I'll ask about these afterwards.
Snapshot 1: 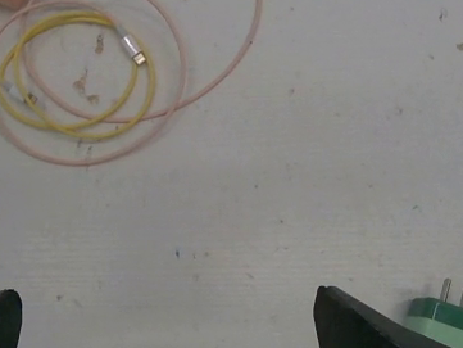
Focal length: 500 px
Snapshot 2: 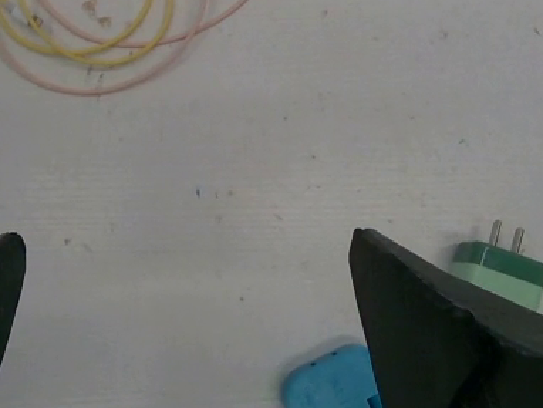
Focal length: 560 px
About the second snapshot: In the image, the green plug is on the right.
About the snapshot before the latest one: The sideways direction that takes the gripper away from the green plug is left.
